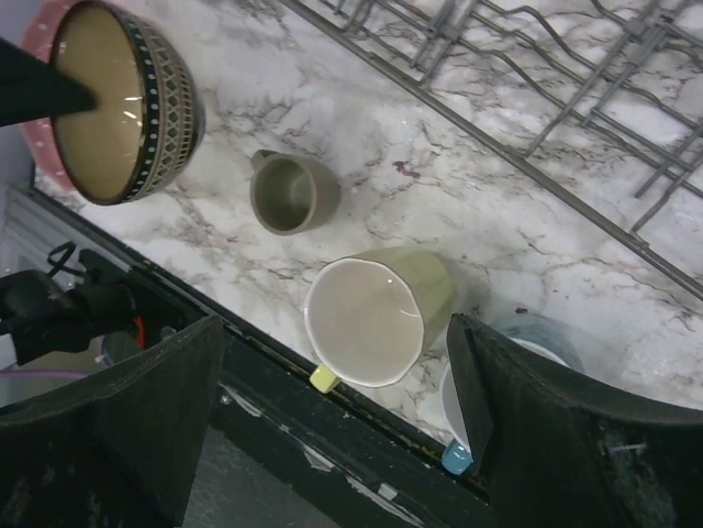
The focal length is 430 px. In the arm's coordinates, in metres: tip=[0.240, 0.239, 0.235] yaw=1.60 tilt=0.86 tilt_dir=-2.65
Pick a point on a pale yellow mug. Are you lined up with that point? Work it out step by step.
Pale yellow mug: at (379, 305)
Going straight down, the gripper lands at: (477, 258)
Offset right in the picture ≈ -0.048 m
Offset up in the picture ≈ -0.025 m
Picture right, in the arm's axes = (cos(yaw), sin(yaw)) = (cos(1.60), sin(1.60)) = (-0.029, 1.000)
Picture up, in the arm's axes = (-sin(yaw), cos(yaw)) = (-1.000, -0.029)
Move = offset right · picture right + offset up · picture up = -0.048 · (-0.029, 1.000) + (-0.025) · (-1.000, -0.029) = (0.026, -0.047) m
Target = tip + move = (0.240, 0.239) + (0.026, -0.047) = (0.266, 0.192) m
Distance to move = √(0.026² + (-0.047)²) = 0.054 m
Lined up (within 0.02 m)? 0.054 ≥ 0.02, so no
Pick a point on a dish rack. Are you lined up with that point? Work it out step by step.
Dish rack: at (650, 28)
Going straight down, the gripper lands at: (477, 258)
Offset right in the picture ≈ 0.108 m
Offset up in the picture ≈ 0.150 m
Picture right, in the arm's axes = (cos(yaw), sin(yaw)) = (cos(1.60), sin(1.60)) = (-0.029, 1.000)
Picture up, in the arm's axes = (-sin(yaw), cos(yaw)) = (-1.000, -0.029)
Move = offset right · picture right + offset up · picture up = 0.108 · (-0.029, 1.000) + 0.150 · (-1.000, -0.029) = (-0.153, 0.104) m
Target = tip + move = (0.240, 0.239) + (-0.153, 0.104) = (0.087, 0.343) m
Distance to move = √((-0.153)² + 0.104²) = 0.185 m
Lined up (within 0.02 m)? 0.185 ≥ 0.02, so no
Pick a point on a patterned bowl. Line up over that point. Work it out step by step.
Patterned bowl: at (137, 156)
Going straight down, the gripper lands at: (477, 258)
Offset right in the picture ≈ -0.138 m
Offset up in the picture ≈ 0.071 m
Picture right, in the arm's axes = (cos(yaw), sin(yaw)) = (cos(1.60), sin(1.60)) = (-0.029, 1.000)
Picture up, in the arm's axes = (-sin(yaw), cos(yaw)) = (-1.000, -0.029)
Move = offset right · picture right + offset up · picture up = -0.138 · (-0.029, 1.000) + 0.071 · (-1.000, -0.029) = (-0.067, -0.140) m
Target = tip + move = (0.240, 0.239) + (-0.067, -0.140) = (0.173, 0.099) m
Distance to move = √((-0.067)² + (-0.140)²) = 0.155 m
Lined up to begin with (within 0.02 m)? 0.155 ≥ 0.02, so no
